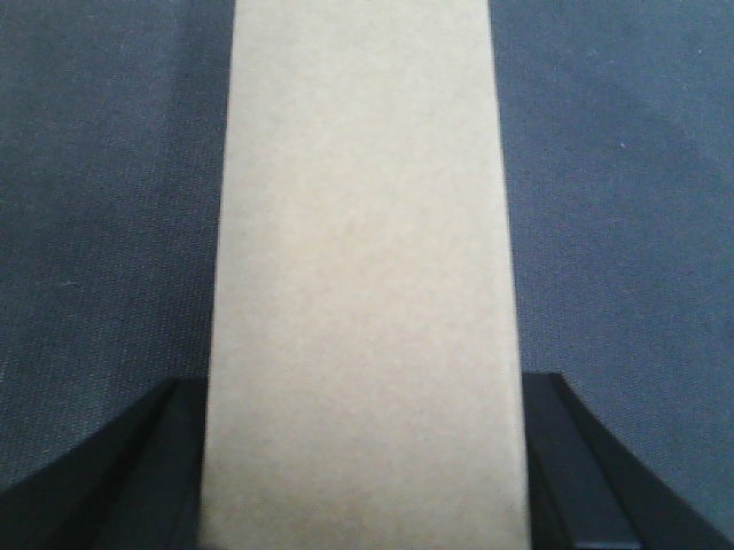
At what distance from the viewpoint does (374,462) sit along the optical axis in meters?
0.08

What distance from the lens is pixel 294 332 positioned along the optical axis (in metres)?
0.08

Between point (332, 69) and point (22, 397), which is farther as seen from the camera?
point (22, 397)

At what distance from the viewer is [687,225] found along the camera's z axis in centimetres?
36.4

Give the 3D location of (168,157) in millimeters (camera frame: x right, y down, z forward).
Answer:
(-99, -49, 300)

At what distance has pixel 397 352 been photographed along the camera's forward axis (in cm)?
8.1

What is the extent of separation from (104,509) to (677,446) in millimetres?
324

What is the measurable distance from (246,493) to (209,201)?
0.774ft

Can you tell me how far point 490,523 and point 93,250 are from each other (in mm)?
249

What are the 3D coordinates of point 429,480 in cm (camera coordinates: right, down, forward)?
(1.0, 3.1, 7.6)

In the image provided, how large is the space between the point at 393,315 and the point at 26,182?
26.1 cm

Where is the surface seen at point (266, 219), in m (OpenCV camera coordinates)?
(-0.014, -0.005, 0.088)

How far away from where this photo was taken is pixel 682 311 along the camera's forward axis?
0.34 meters

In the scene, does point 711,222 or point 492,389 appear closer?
point 492,389

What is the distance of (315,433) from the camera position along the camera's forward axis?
0.255 feet

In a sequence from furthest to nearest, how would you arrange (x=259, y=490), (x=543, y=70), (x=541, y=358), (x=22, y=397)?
1. (x=543, y=70)
2. (x=541, y=358)
3. (x=22, y=397)
4. (x=259, y=490)

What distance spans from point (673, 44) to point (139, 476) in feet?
1.53

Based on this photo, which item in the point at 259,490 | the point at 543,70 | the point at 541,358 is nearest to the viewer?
the point at 259,490

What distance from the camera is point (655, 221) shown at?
358 millimetres

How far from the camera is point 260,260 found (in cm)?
8.6

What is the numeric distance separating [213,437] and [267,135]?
47 mm

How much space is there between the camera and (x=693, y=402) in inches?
12.64
